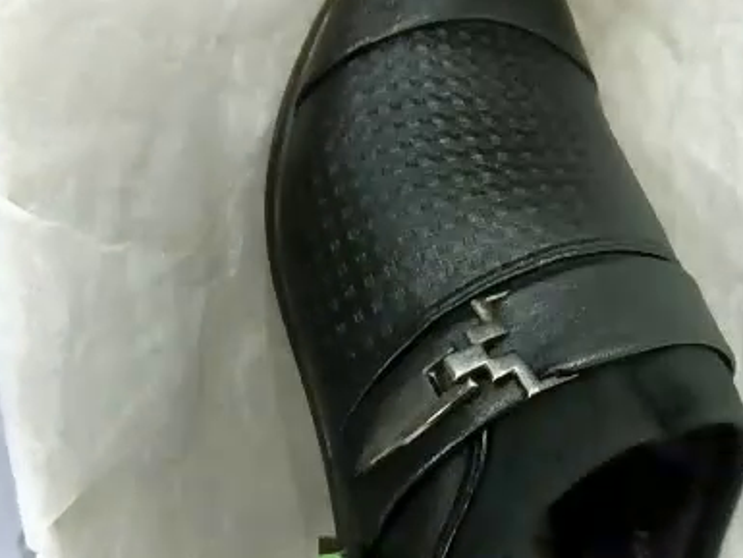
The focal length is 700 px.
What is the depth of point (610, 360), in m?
0.106
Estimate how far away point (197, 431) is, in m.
0.154
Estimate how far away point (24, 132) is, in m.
0.112
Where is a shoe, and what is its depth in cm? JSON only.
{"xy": [516, 362], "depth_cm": 10.6}
